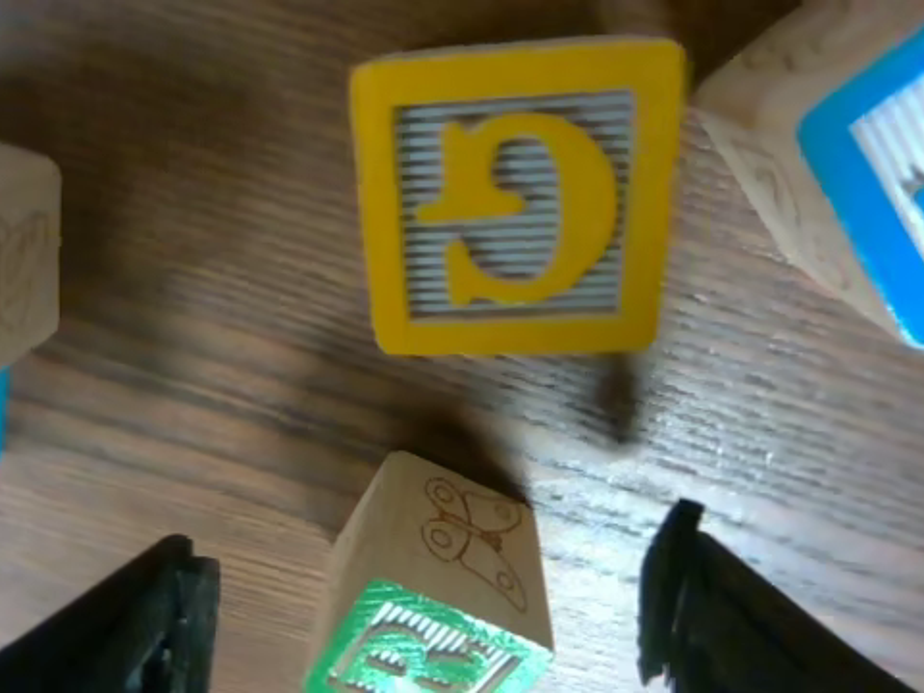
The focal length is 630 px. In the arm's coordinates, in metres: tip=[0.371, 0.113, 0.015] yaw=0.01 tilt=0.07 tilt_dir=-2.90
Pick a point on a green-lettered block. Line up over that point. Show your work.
Green-lettered block: pixel (432, 597)
Spot straight below the gripper: (395, 574)
Gap right in the picture ≈ 0.006 m
Gap up in the picture ≈ 0.001 m
Picture right, in the arm's axes = (cos(yaw), sin(yaw)) = (cos(0.01), sin(0.01)) = (1.000, 0.010)
Picture up, in the arm's axes = (-sin(yaw), cos(yaw)) = (-0.010, 1.000)
Move = gap right × picture right + gap up × picture up = 0.006 × (1.000, 0.010) + 0.001 × (-0.010, 1.000) = (0.006, 0.001) m
Goal = tip + move = (0.371, 0.113) + (0.006, 0.001) = (0.377, 0.114) m
Distance to move = √(0.006² + 0.001²) = 0.006 m
Lined up already (within 0.02 m)? 0.006 < 0.02, so yes
